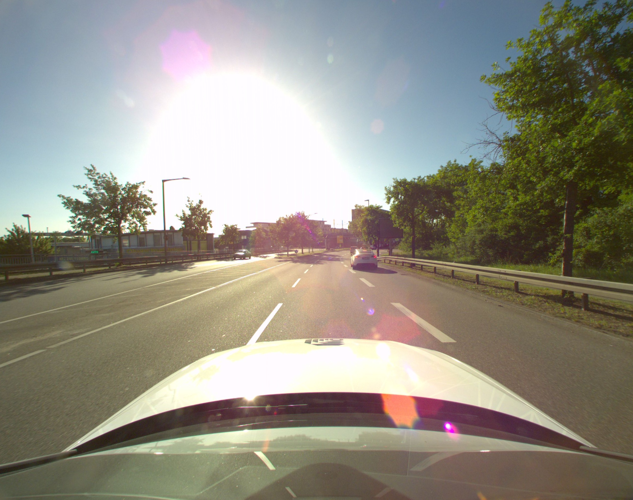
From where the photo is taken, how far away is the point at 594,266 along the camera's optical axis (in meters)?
11.4

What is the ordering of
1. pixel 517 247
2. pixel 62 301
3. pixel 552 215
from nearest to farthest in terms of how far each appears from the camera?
pixel 62 301 < pixel 517 247 < pixel 552 215

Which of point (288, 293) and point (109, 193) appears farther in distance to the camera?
point (109, 193)

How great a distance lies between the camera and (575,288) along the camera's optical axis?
16.6 ft

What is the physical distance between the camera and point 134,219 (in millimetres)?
20931

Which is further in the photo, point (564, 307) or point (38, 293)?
point (38, 293)

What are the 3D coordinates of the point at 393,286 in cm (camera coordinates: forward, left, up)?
(998, -305, -157)

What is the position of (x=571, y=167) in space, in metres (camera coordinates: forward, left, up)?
(5.34, -5.64, 1.81)

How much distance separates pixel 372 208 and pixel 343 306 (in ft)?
79.9

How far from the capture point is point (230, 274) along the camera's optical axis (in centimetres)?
1548

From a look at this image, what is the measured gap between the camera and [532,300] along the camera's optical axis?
6.15 m

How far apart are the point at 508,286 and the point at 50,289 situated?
17765 mm

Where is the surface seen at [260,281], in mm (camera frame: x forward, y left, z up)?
(11804, 3007, -1614)

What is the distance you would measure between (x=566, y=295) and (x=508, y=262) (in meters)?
9.51

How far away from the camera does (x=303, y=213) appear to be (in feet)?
178

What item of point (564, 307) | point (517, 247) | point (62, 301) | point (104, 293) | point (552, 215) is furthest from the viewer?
point (552, 215)

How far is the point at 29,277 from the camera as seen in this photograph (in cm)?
1269

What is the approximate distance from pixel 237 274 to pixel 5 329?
1008 centimetres

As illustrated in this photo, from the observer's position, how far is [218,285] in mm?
10640

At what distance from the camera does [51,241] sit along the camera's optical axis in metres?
33.7

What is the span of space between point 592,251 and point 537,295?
8.08m

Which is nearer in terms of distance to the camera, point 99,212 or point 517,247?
point 517,247

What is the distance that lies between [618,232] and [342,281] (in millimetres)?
10599
